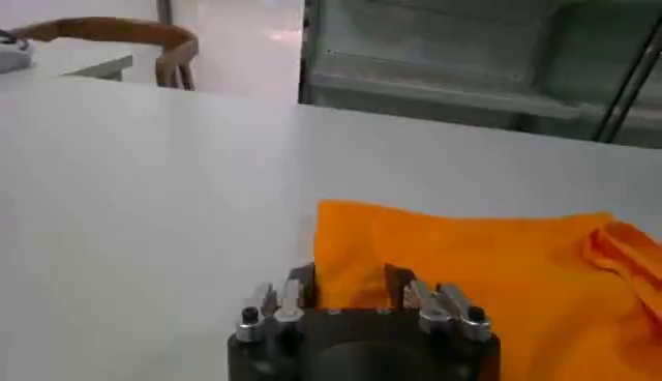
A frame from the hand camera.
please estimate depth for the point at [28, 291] About 18.3 centimetres.
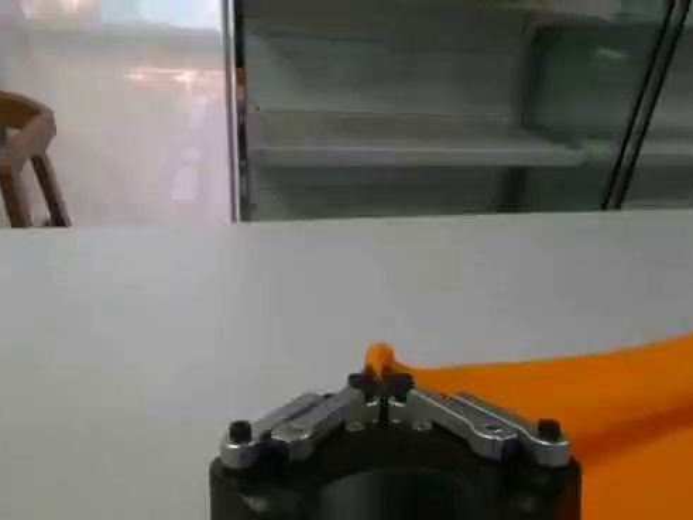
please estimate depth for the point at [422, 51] About 137.6 centimetres.
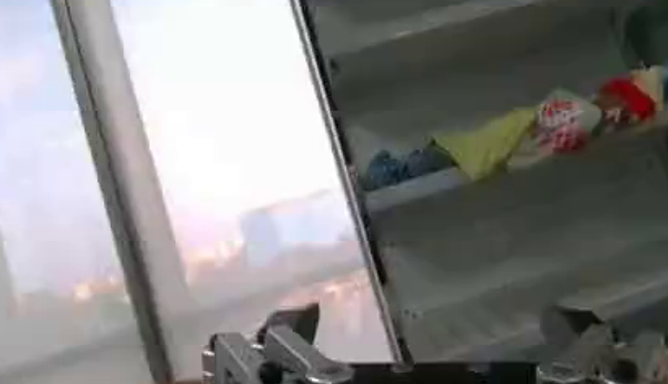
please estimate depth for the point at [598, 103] About 108.4 centimetres.
